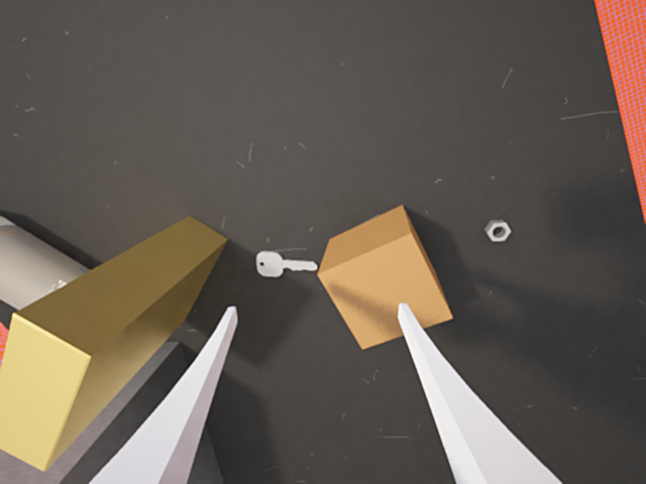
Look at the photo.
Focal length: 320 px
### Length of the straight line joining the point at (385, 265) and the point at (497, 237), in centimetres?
Approx. 9.4 cm

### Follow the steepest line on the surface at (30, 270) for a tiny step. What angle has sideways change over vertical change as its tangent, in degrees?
Approx. 35 degrees

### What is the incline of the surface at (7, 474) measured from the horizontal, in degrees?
Approx. 90 degrees

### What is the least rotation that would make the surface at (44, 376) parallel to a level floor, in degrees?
Approx. 0 degrees

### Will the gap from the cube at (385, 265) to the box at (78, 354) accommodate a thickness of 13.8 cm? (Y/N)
N

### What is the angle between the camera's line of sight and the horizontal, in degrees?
Approx. 67 degrees

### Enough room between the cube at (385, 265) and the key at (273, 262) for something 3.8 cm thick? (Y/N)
N

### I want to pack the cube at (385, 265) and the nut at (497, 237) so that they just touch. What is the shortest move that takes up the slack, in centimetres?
Approx. 4.3 cm

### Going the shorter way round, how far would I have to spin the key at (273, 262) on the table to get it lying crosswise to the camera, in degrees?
Approx. 0 degrees

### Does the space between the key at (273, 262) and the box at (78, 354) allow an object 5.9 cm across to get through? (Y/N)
N

